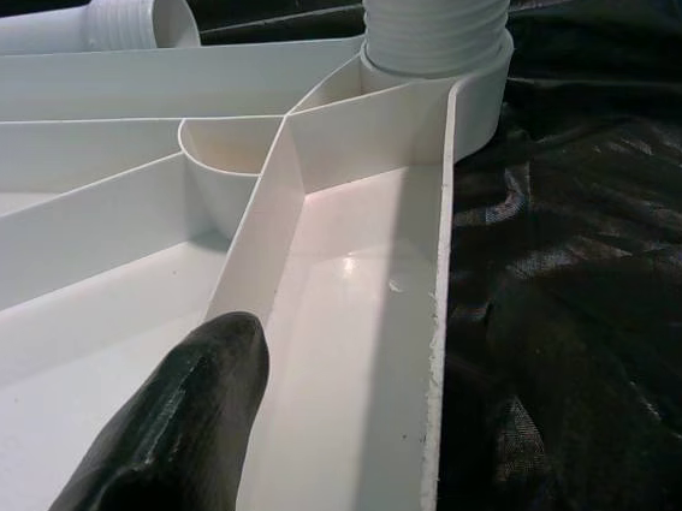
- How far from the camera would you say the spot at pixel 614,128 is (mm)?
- Close to 206 mm.
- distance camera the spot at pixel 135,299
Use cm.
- Roughly 18 cm from the viewpoint.
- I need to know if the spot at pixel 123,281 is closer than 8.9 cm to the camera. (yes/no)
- no
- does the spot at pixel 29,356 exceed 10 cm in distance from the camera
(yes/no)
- yes
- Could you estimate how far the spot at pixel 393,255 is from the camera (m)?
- Depth: 0.17 m.
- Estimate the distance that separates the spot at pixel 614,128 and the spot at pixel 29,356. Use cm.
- About 24 cm apart.
